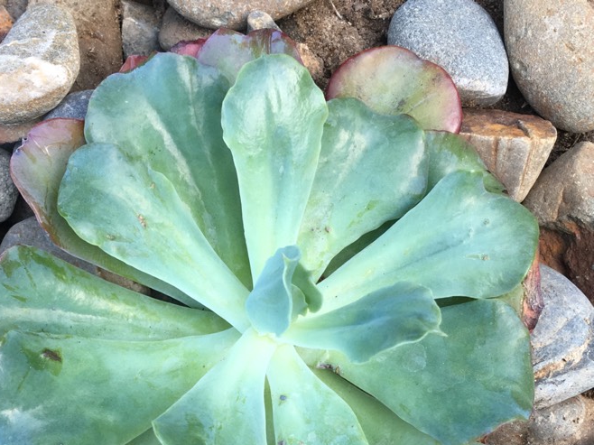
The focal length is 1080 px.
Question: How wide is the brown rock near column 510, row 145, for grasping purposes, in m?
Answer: 0.048 meters

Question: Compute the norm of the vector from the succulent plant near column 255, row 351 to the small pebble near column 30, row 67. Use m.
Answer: 0.176 meters

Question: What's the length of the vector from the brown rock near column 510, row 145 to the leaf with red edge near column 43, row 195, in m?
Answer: 0.230 meters

